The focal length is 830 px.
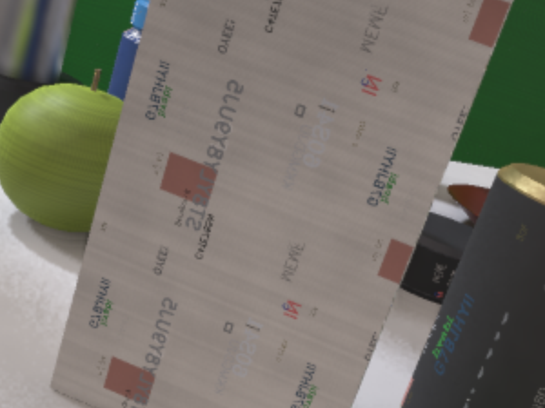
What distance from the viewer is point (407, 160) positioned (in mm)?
226

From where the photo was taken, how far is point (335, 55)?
22.6 centimetres

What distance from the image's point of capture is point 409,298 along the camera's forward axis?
0.47 meters

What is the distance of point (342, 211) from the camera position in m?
0.23

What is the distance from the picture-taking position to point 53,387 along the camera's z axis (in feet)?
0.89

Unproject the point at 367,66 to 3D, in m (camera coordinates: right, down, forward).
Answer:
(0.026, -0.037, 0.224)

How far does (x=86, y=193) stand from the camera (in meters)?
0.38

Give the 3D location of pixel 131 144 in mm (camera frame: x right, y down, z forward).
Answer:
(-41, -17, 247)

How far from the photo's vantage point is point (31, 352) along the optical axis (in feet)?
0.95

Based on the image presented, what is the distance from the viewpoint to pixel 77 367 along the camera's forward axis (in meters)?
0.27

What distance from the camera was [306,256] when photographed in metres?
0.24
